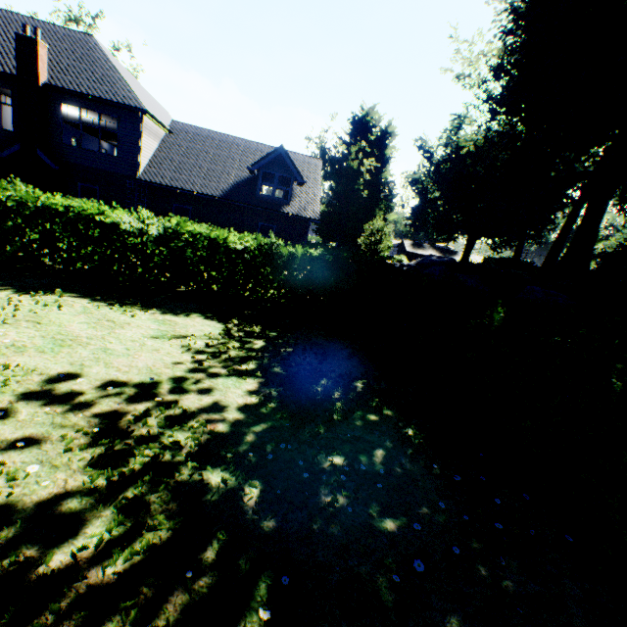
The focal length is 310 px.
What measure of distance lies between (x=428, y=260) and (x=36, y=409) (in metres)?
28.3

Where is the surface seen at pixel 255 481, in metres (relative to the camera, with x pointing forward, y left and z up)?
(3.76, 0.70, -2.01)

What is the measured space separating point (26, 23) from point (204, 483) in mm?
28946

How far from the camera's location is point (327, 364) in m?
7.51

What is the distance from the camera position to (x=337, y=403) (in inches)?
229

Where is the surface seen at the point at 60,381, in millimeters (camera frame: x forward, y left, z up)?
(4852, 3919, -1054)

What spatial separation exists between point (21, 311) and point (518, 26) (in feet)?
112

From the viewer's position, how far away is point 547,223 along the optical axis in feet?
174

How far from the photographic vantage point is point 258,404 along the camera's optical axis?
532cm

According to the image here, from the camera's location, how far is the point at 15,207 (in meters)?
8.72

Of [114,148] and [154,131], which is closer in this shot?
[154,131]

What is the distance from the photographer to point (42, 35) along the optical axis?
18188mm

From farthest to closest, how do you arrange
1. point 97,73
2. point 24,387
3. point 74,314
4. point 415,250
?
1. point 415,250
2. point 97,73
3. point 74,314
4. point 24,387

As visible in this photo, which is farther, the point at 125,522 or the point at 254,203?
the point at 254,203

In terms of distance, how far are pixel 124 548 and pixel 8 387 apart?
3411mm

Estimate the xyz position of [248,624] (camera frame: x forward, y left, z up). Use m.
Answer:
(2.44, 0.51, -2.42)

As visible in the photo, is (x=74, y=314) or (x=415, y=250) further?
(x=415, y=250)

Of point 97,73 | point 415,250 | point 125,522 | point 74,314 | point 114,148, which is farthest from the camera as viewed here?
point 415,250

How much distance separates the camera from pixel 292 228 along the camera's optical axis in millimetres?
19547

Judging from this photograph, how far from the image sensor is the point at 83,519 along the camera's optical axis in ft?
9.62

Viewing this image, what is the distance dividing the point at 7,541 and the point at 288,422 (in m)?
3.22

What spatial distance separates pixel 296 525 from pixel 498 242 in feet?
243

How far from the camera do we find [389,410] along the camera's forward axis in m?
6.04
